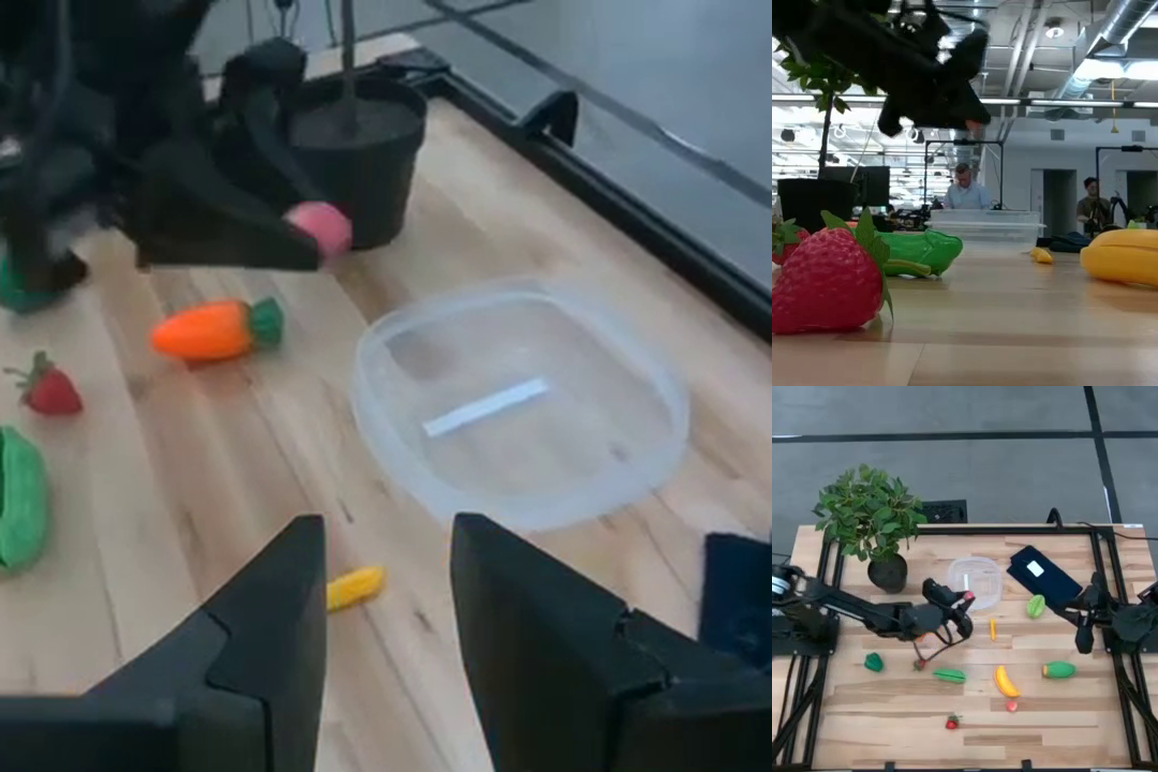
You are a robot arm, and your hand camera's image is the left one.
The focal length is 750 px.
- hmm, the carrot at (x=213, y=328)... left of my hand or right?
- Left!
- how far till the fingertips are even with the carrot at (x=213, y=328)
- About 39.4 centimeters.
